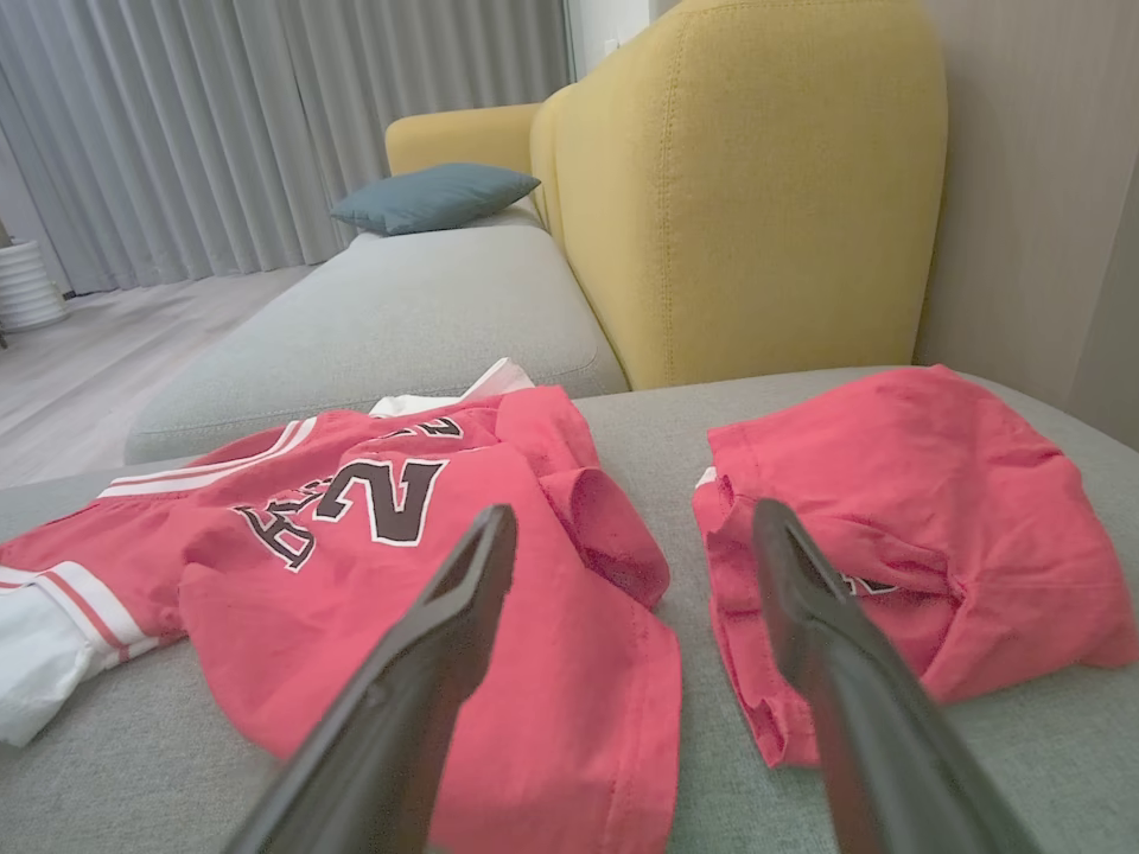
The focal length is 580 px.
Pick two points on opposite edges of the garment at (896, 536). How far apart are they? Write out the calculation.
Real span: about 14.1 cm
Endpoints: (848, 384), (949, 701)
Apparent span = sqrt((949 - 848)^2 + (701 - 384)^2) = 333 px
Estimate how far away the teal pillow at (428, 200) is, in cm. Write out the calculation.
Real span: about 54.9 cm
Endpoints: (344, 221), (530, 176)
Apparent span = sqrt((530 - 344)^2 + (221 - 176)^2) = 191 px
Depth = focal length * real span / apparent span = 580 * 54.9 / 191 = 166.7 cm
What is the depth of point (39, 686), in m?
0.223
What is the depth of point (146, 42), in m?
2.773
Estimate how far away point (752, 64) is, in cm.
48.3
